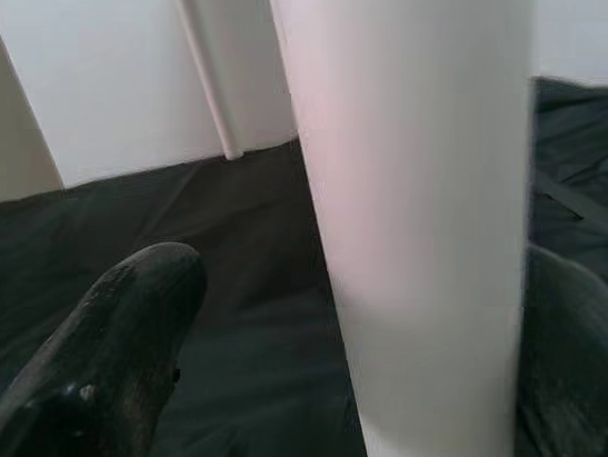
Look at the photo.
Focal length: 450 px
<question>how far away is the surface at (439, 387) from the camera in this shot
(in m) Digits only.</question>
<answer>0.074</answer>
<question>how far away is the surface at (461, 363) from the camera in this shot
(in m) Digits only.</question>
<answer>0.072</answer>
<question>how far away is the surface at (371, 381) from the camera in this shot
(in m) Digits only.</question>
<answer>0.082</answer>
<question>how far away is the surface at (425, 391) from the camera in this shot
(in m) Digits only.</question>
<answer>0.075</answer>
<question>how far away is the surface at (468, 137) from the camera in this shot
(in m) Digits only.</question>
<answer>0.061</answer>
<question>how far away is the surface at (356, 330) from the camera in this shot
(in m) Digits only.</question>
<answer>0.081</answer>
